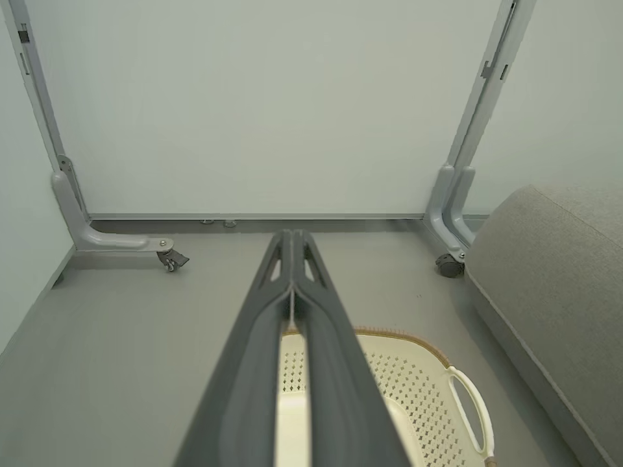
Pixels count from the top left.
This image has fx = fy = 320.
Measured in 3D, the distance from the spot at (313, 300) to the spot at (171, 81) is 70.0 cm.
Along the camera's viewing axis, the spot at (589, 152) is 95.2 cm out.
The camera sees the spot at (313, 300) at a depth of 7.9 cm.
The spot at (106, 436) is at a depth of 45.7 cm.
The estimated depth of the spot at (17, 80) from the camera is 44.8 cm.
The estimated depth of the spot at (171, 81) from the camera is 62.3 cm.
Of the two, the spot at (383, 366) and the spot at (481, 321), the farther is the spot at (481, 321).
